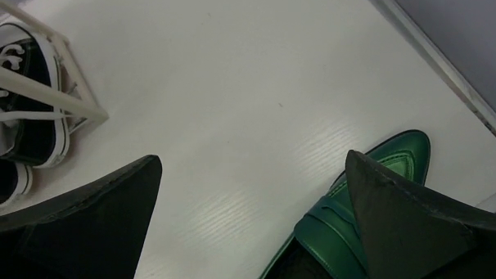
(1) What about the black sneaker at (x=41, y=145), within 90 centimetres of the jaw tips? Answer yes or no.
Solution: yes
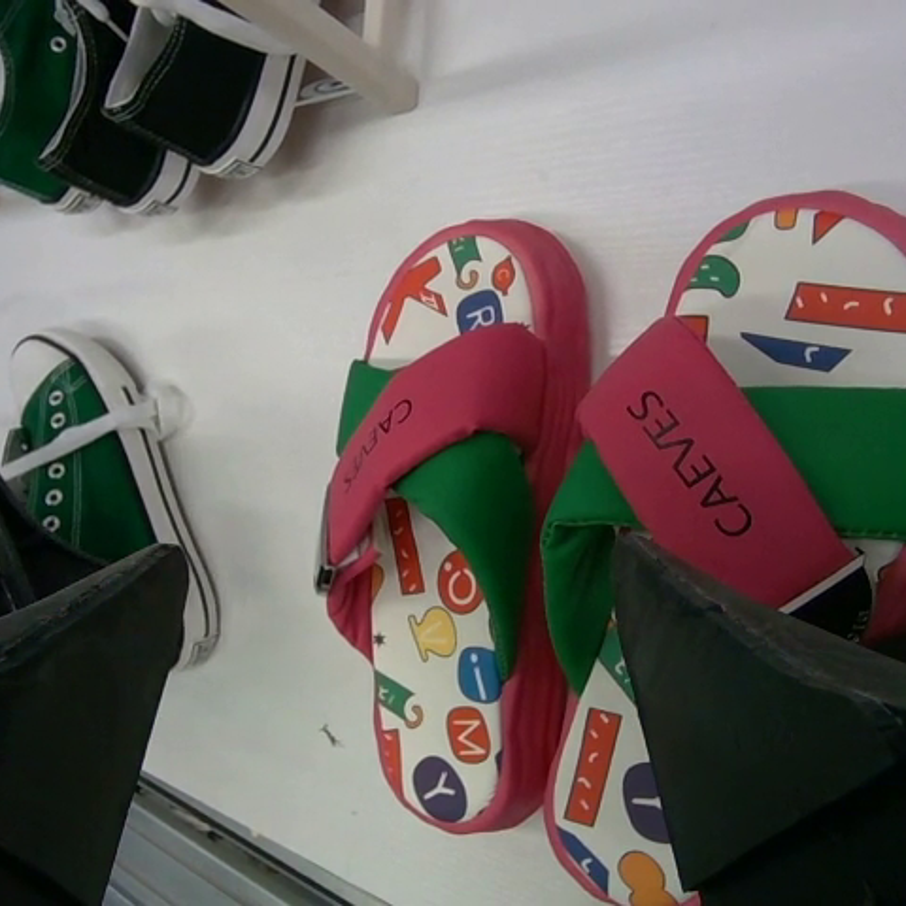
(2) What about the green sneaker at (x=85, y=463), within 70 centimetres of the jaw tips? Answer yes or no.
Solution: yes
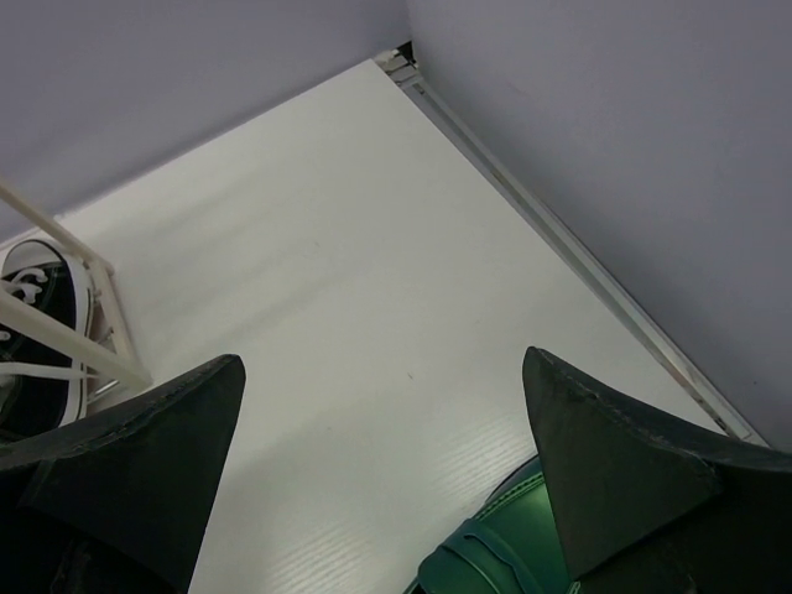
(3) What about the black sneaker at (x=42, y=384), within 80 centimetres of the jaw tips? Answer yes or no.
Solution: yes
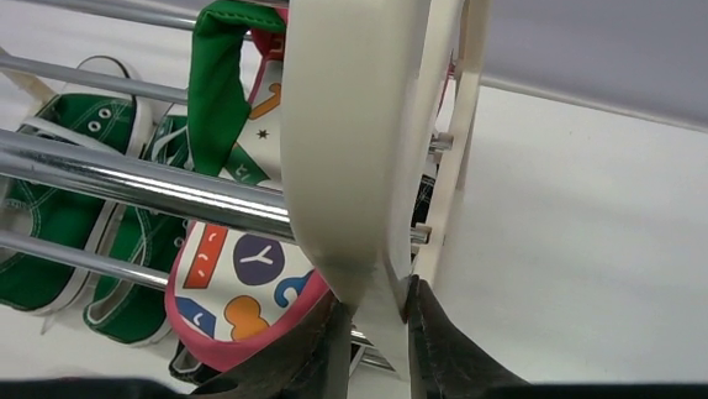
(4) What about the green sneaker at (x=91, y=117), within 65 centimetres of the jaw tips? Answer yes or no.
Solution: yes
